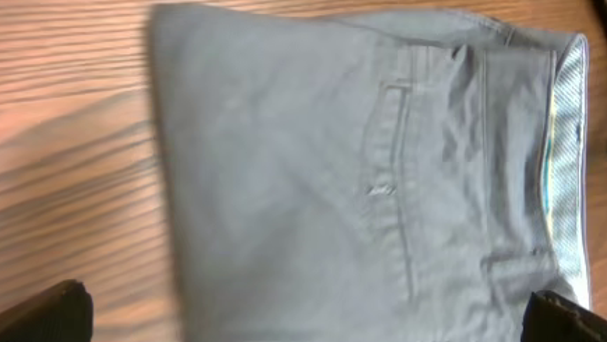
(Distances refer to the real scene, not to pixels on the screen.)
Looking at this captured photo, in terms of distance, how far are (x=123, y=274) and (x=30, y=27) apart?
14.4 centimetres

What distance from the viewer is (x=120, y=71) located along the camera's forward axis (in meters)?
0.26

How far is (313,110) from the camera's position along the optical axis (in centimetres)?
28.0

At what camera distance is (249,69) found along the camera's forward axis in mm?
265

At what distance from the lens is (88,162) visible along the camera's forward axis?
0.25 m

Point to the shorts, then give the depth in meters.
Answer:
(352,201), 0.287 meters

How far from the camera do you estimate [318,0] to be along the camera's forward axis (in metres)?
0.30

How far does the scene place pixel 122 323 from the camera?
0.26 m

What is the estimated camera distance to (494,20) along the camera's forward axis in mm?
316

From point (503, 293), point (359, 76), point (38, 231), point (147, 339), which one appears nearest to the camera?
point (38, 231)

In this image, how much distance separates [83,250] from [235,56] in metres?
0.14

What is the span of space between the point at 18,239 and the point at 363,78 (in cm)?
21.7

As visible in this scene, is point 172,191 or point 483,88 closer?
point 172,191

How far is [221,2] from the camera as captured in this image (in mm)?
275

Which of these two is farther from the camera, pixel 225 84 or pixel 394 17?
pixel 394 17

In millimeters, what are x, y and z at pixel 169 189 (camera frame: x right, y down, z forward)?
(-78, 10, 266)

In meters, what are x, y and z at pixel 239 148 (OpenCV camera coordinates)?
(-0.037, -0.013, 0.264)

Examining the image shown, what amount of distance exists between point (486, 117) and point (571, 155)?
0.06m
